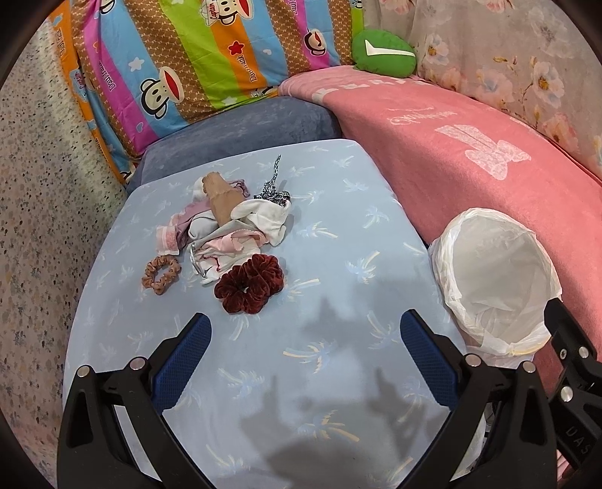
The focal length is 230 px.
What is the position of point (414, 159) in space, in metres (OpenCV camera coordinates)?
(0.248, -0.198, 0.461)

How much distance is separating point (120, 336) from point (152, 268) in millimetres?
130

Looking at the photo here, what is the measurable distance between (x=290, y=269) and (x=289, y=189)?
0.570ft

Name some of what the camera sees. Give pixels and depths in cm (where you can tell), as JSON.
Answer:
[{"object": "small tan scrunchie", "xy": [161, 272], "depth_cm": 32.6}, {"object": "light blue table cover", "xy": [338, 240], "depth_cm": 32.3}, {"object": "green cushion", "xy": [383, 54], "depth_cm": 81.7}, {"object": "lined bin", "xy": [493, 278], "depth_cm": 35.8}, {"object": "striped cartoon pillow", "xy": [211, 63], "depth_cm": 65.2}, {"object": "speckled floor", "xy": [41, 210]}]

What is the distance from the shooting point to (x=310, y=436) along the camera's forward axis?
17.1 cm

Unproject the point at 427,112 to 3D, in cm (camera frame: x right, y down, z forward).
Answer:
(35.3, -39.0, 52.4)

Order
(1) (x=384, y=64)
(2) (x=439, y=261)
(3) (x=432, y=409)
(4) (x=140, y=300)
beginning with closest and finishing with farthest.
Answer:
(3) (x=432, y=409)
(2) (x=439, y=261)
(4) (x=140, y=300)
(1) (x=384, y=64)

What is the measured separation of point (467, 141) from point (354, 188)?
330mm

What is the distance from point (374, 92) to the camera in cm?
65.7

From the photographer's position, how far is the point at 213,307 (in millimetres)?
279

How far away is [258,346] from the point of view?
241mm

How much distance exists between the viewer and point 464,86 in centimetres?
68.7

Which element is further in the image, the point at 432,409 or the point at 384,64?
the point at 384,64

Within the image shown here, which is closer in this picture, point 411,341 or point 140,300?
point 411,341

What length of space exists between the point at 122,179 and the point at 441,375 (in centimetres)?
116.1

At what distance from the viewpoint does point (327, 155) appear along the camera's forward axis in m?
0.477

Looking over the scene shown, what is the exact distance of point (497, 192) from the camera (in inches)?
12.03

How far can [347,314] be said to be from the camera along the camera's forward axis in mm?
254
